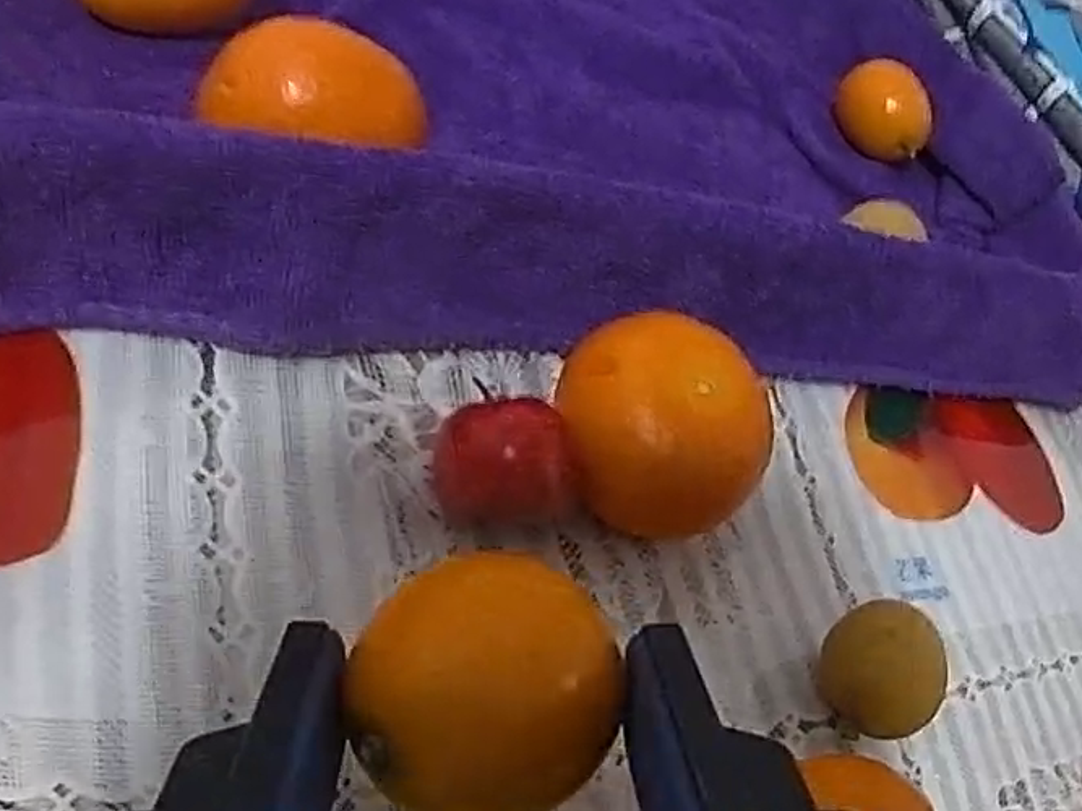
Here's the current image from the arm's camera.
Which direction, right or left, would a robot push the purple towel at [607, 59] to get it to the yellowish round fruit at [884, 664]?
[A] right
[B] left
[A] right
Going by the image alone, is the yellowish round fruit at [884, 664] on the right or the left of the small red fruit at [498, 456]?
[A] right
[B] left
[A] right
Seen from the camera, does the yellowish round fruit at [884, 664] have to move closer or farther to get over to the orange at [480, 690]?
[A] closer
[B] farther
[A] closer
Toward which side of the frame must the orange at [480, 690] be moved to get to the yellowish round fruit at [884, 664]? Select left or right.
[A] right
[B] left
[A] right
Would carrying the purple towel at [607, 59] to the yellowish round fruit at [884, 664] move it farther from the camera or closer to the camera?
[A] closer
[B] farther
[A] closer
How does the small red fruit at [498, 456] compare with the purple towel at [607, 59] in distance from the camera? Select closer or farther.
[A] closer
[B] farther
[A] closer
